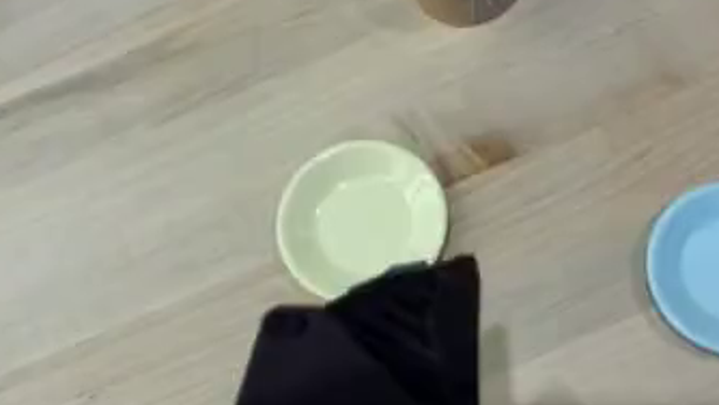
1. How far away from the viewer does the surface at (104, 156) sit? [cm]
Around 41.6 cm.
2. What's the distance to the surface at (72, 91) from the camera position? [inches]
Around 17.0 in.
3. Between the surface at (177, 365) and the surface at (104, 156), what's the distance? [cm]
Around 11.4 cm.
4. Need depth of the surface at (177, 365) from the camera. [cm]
Around 37.5 cm.
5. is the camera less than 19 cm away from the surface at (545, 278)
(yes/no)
No.
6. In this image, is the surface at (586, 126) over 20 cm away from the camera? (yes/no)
Yes.
